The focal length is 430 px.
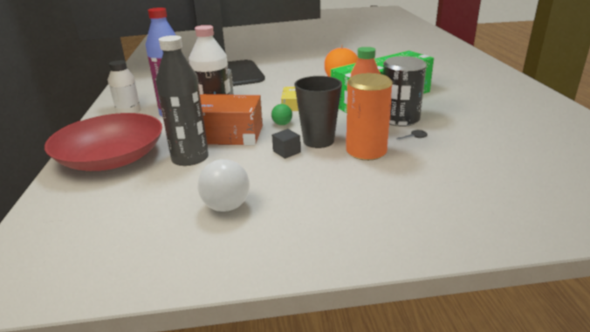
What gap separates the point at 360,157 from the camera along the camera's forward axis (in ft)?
2.188

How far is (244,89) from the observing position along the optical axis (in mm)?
962

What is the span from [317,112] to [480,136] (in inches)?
11.38

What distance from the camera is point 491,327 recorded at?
1478 millimetres

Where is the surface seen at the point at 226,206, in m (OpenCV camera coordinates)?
(-0.085, 0.050, 0.542)

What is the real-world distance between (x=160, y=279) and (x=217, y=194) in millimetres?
116

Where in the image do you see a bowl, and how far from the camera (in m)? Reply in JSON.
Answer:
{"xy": [105, 141], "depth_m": 0.745}

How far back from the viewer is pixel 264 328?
151.2 centimetres

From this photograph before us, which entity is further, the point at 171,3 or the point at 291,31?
the point at 291,31

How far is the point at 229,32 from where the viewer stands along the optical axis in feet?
4.711

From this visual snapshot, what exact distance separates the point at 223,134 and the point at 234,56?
0.535 meters

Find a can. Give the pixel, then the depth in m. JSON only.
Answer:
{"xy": [405, 89], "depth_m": 0.732}

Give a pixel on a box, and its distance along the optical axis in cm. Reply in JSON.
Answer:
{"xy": [232, 119], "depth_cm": 70.6}

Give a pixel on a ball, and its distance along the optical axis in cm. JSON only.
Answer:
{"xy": [223, 185], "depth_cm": 53.0}

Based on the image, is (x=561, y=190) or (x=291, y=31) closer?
(x=561, y=190)

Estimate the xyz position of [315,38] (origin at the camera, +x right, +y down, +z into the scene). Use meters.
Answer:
(0.064, -0.402, 1.343)

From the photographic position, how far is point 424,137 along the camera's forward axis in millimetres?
731

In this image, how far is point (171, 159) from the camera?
2.246ft

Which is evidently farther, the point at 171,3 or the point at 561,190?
the point at 171,3

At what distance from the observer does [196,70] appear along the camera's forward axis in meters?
0.759

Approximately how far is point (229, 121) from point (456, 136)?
0.383 meters
